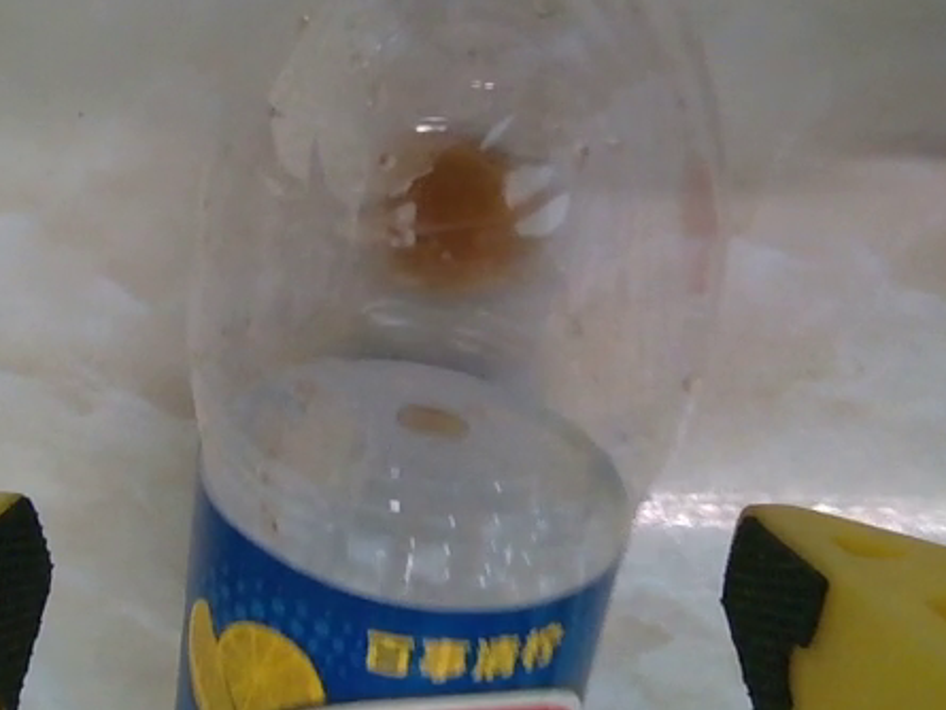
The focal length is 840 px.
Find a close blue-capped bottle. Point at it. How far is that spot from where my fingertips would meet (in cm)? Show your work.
Where the fingertips would meet: at (384, 541), depth: about 9.4 cm
Close blue-capped bottle: at (421, 579), depth: about 8.8 cm
Forward = object depth - fingertip depth = 8.8 - 9.4 = -0.6 cm
Right of the fingertips: about 0.4 cm
Down from the fingertips: about 0.2 cm
Total distance = sqrt(forward^2 + right^2 + down^2) = sqrt((-0.6)^2 + 0.4^2 + 0.2^2) = 0.7 cm
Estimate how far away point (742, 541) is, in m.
0.091
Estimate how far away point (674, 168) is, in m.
0.129
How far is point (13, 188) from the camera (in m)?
0.142
